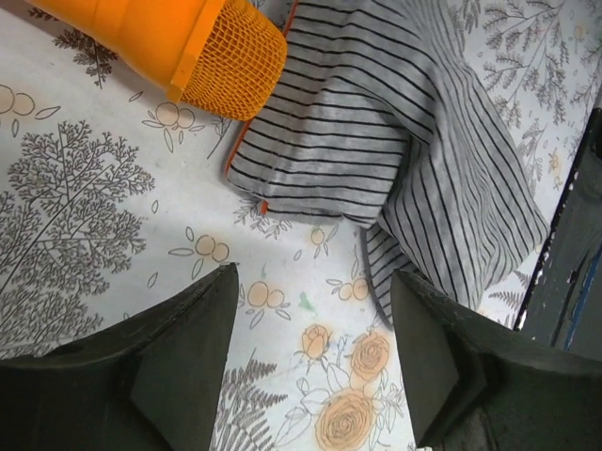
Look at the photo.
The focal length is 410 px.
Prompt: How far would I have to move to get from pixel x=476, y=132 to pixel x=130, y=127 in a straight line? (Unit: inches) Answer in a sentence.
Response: The vector from pixel x=476, y=132 to pixel x=130, y=127 has a length of 6.9 inches.

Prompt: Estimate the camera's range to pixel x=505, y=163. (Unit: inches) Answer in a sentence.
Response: In camera coordinates, pixel x=505, y=163 has a depth of 8.9 inches.

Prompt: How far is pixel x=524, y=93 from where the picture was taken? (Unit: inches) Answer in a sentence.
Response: Looking through the camera, pixel x=524, y=93 is about 10.6 inches away.

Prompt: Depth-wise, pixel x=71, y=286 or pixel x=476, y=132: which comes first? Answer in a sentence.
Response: For pixel x=71, y=286 versus pixel x=476, y=132, closer to the camera is pixel x=71, y=286.

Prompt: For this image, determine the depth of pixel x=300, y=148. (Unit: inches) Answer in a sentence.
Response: The z-distance from the camera to pixel x=300, y=148 is 6.8 inches.

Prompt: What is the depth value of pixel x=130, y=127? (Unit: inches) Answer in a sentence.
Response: Pixel x=130, y=127 is at a depth of 6.9 inches.

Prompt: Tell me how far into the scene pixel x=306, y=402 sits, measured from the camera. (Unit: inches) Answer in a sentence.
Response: The camera sees pixel x=306, y=402 at a depth of 8.8 inches.

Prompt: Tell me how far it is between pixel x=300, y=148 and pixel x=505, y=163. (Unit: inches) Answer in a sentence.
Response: Pixel x=505, y=163 lies at a distance from pixel x=300, y=148 of about 5.1 inches.

